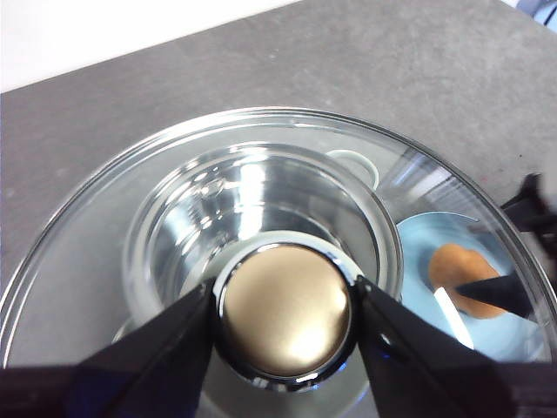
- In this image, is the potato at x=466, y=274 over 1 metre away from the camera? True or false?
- false
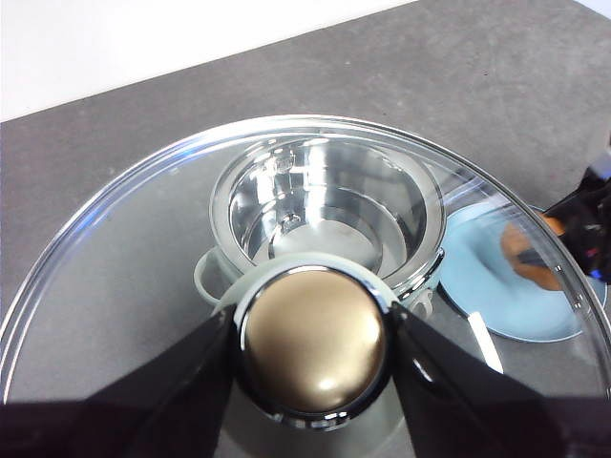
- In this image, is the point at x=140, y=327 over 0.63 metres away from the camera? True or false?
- false
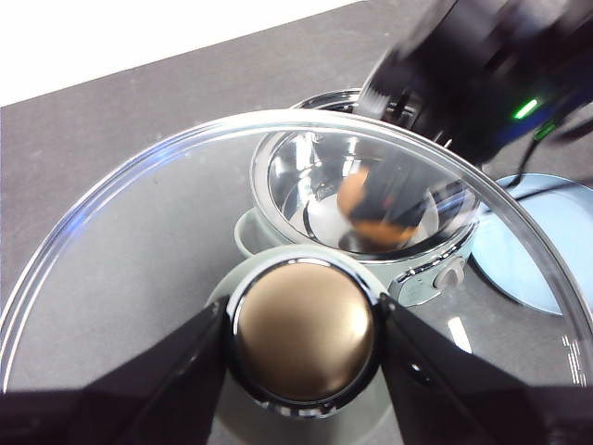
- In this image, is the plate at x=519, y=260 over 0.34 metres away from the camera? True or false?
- true
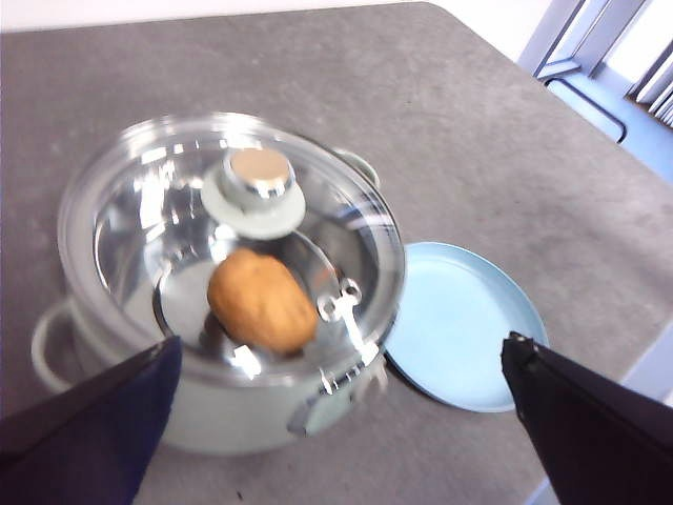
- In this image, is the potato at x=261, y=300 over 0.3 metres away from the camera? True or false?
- true
